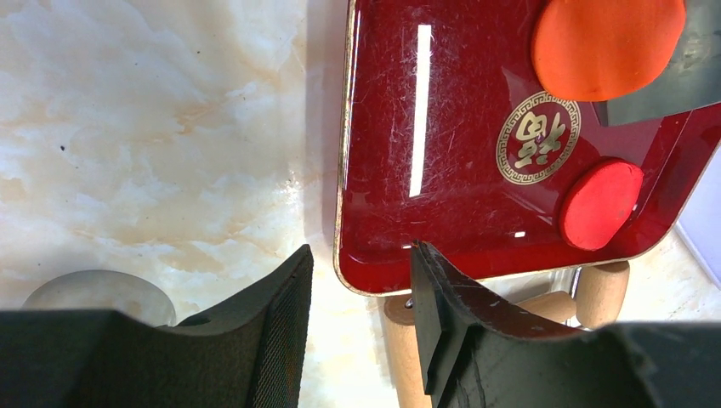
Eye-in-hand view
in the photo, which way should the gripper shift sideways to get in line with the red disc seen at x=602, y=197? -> right
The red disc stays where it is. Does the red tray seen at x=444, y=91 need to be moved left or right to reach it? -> right
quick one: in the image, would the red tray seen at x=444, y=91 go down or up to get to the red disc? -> down
